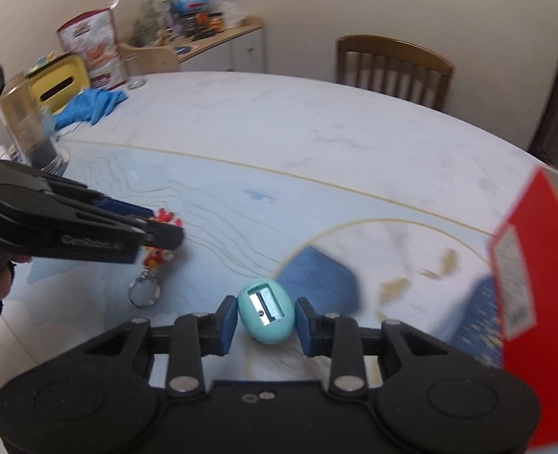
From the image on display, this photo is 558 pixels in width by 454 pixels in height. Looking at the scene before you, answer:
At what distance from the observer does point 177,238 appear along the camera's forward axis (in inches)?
7.68

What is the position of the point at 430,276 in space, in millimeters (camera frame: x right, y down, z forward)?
(134, 42, 219)

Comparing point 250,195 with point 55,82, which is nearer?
point 250,195

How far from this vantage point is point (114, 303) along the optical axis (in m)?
0.201

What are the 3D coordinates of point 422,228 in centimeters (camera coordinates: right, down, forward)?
(14.4, 0.1, 25.4)

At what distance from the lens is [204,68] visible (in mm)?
716

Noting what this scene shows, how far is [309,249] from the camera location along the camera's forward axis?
0.239m

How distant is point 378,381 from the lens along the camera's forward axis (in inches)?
5.90

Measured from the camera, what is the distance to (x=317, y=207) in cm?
27.2

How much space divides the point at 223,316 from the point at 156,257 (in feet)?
0.418

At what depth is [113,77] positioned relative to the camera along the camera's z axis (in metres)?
0.554

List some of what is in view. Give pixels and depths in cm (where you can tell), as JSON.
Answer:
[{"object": "keychain", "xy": [159, 253]}, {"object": "teal egg-shaped pencil sharpener", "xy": [267, 311], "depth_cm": 13.1}, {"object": "yellow tissue box", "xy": [60, 83], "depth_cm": 43.4}]

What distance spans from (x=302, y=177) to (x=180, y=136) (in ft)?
0.638

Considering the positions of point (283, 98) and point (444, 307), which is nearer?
point (444, 307)

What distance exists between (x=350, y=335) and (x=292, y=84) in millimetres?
512

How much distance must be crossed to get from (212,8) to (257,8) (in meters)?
0.188

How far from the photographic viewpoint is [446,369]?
0.055m

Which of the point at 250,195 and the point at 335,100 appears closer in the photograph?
the point at 250,195
